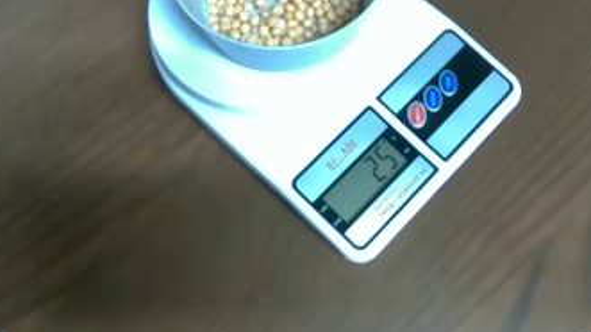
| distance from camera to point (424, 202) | 34.3cm |
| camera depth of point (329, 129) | 33.9cm |
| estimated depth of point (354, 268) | 33.2cm |
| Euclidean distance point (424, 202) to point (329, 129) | 7.1cm |
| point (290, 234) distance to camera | 34.1cm |
